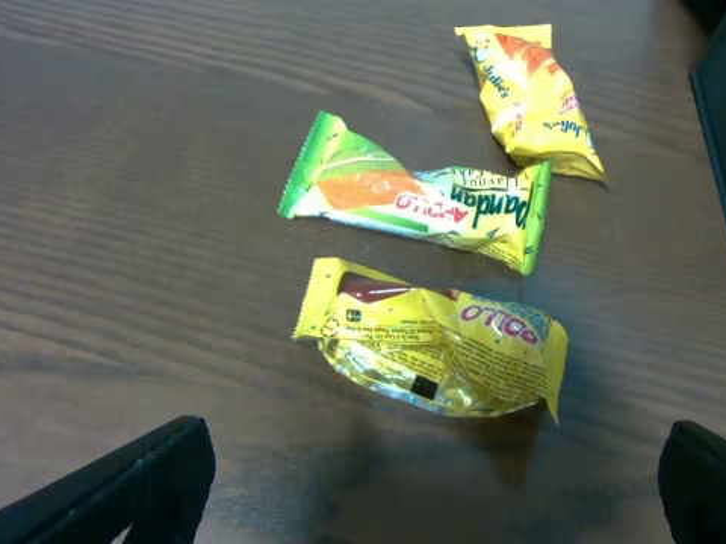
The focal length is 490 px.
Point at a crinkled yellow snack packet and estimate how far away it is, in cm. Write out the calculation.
Pixel: (457, 352)
Edge pixels: (300, 314), (561, 379)
Size in the image = √((561 − 300)² + (379 − 314)²) = 269 px
True size ≈ 10.3 cm
Depth = focal length × true size ÷ size in the image = 490 × 10.3 ÷ 269 = 18.8 cm
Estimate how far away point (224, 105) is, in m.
0.276
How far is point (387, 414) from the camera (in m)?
0.193
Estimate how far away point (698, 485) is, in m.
0.082
